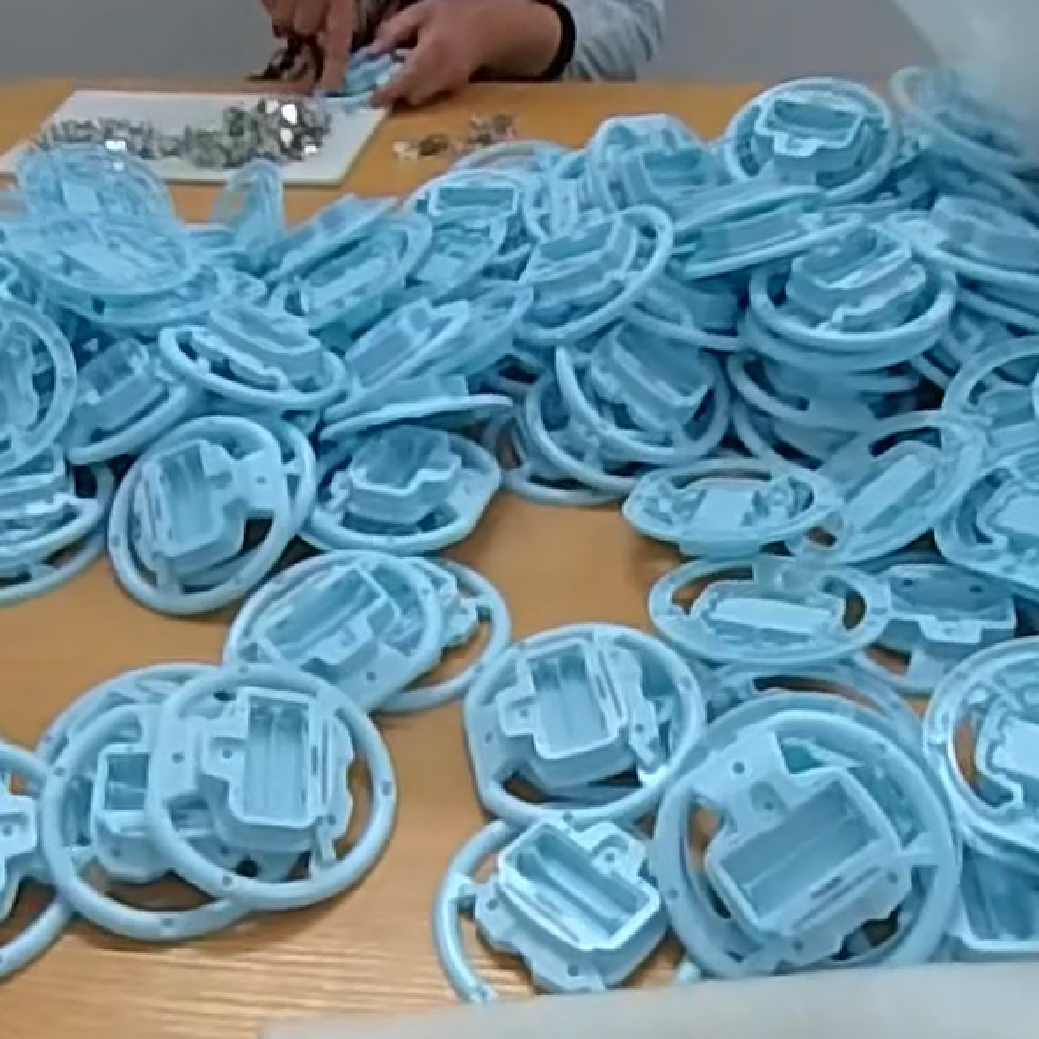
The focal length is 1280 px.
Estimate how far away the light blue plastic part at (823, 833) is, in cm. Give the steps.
Edges: (649, 849), (961, 851)
Actual span: about 11.6 cm
Span in pixels = sqrt((961 - 649)^2 + (851 - 849)^2) = 312 px
Depth = focal length * actual span / span in pixels = 1280 * 11.6 / 312 = 47.6 cm
